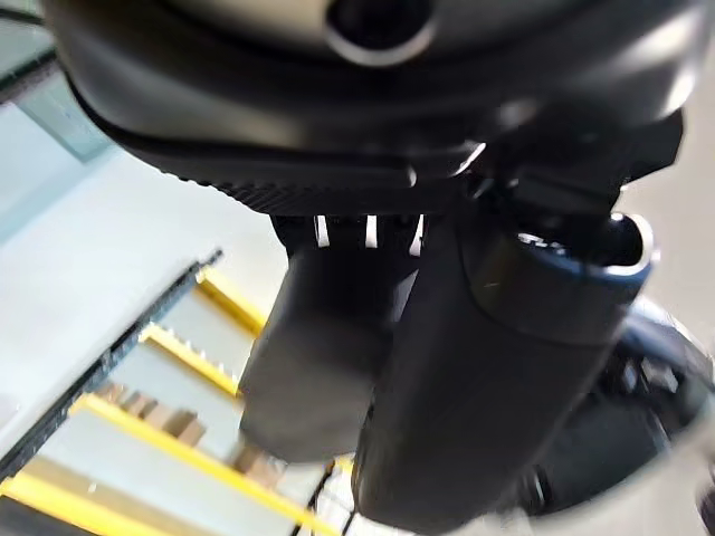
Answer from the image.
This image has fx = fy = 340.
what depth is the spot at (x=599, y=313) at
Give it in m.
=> Estimated at 0.064 m.
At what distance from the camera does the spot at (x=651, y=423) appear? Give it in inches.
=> It's 7.0 in away.
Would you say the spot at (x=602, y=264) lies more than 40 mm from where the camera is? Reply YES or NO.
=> YES
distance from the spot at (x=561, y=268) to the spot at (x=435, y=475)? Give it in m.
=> About 0.074 m.
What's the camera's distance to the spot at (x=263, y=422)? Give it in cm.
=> The camera is 14.6 cm from the spot at (x=263, y=422).
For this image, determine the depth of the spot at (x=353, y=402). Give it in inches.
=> Depth: 5.0 in.
